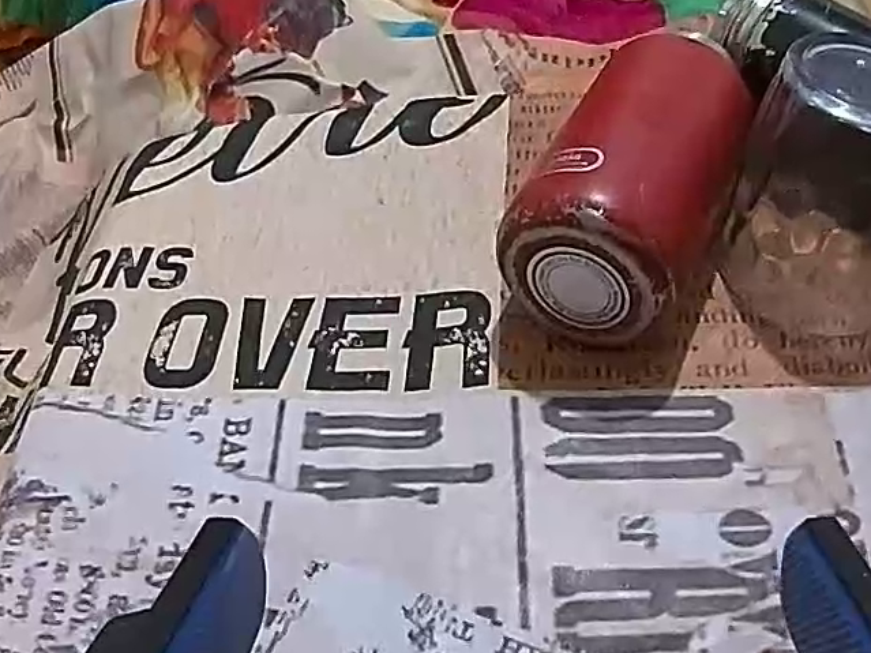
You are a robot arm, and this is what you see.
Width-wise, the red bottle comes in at 6cm.
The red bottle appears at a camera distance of 23cm.
